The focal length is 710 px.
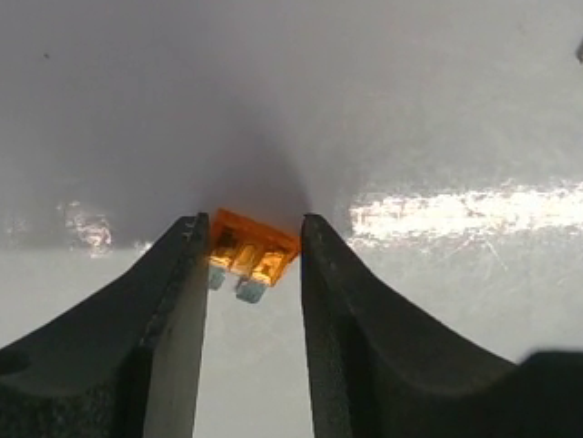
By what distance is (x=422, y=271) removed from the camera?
0.526ft

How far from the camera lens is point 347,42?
0.134 meters

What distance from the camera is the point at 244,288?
15.9cm

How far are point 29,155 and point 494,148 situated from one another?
0.311ft

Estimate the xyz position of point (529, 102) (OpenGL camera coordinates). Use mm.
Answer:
(48, 23, -143)

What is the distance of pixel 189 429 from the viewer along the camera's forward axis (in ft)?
0.422

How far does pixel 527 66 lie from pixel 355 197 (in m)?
0.043

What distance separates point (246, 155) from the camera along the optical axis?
144mm

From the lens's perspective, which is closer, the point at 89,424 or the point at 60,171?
the point at 89,424

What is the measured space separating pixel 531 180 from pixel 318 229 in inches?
1.96

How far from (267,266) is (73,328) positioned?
0.069m

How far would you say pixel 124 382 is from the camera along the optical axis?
0.247 feet

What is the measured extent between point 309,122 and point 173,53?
0.030 metres

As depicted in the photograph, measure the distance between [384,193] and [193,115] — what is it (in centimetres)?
4.3

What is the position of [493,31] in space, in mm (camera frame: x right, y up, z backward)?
(39, 36, -136)

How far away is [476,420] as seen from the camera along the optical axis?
34mm

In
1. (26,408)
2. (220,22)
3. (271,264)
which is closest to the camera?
(26,408)

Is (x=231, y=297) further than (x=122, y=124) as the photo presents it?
Yes

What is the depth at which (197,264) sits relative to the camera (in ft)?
0.426

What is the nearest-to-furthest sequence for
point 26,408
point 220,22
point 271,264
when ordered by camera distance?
point 26,408
point 220,22
point 271,264

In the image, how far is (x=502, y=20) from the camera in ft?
0.442

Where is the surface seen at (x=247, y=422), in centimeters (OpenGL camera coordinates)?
(-1.1, -4.9, -17.8)

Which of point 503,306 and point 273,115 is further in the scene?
point 503,306
